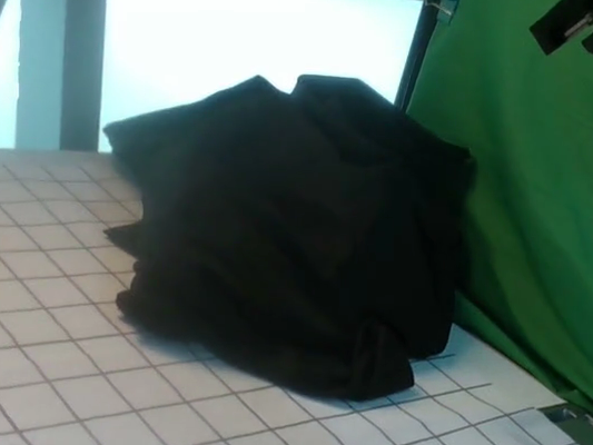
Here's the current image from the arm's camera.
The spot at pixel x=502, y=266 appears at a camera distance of 89 cm.
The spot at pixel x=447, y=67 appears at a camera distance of 96 cm.
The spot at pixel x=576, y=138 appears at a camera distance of 84 cm.
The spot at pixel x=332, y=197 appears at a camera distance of 80 cm.
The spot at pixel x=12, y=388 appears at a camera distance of 66 cm.
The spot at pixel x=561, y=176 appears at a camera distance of 85 cm.
